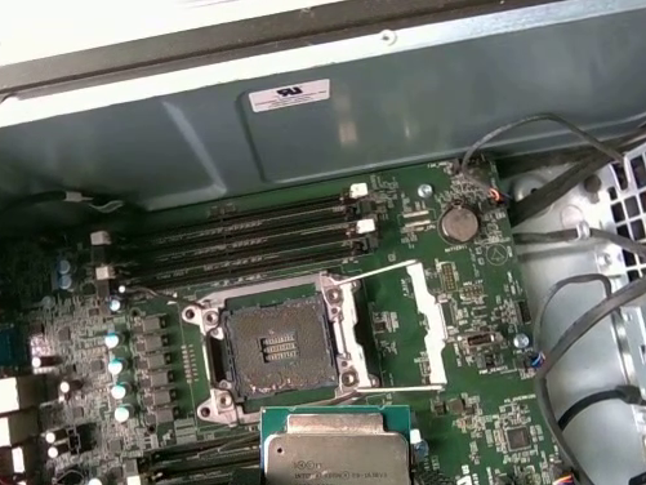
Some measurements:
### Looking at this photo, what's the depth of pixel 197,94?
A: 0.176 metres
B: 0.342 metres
A

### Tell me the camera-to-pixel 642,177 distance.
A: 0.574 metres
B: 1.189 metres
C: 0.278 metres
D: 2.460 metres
C

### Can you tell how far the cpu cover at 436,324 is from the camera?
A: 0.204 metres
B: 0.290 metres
B

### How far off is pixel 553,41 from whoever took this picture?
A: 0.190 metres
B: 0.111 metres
A

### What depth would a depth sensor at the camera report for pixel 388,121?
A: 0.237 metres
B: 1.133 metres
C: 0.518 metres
A

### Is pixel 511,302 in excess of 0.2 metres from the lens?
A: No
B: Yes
B

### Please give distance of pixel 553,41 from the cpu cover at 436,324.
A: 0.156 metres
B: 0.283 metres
A

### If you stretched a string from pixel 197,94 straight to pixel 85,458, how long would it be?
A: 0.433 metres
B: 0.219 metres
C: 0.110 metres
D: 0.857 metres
B

